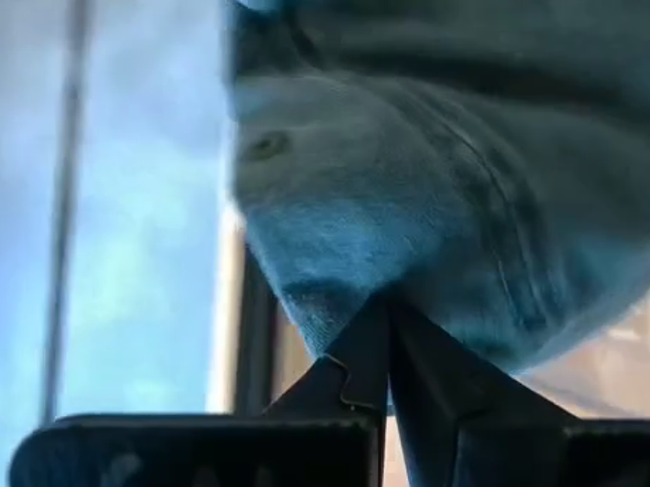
Which sits in front relative to the camera, the spot at pixel [486, 155] or the spot at pixel [115, 27]? spot at pixel [486, 155]
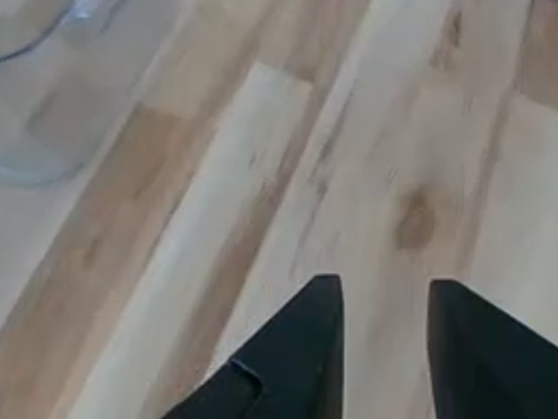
Which sits in front relative to the camera, the spot at pixel [351, 9] or the spot at pixel [556, 251]? spot at pixel [556, 251]
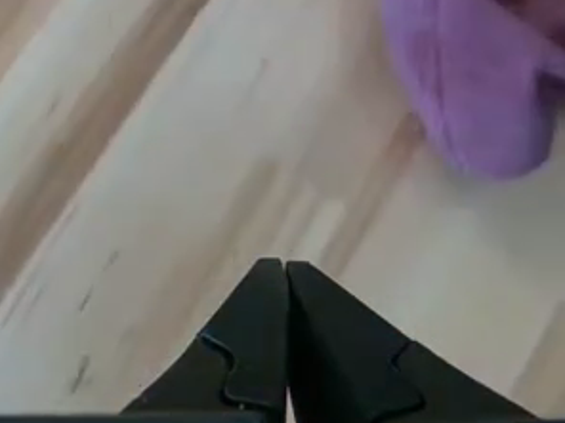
Which sits in front relative to the camera, the spot at pixel [338, 67] or the spot at pixel [292, 336]? spot at pixel [292, 336]
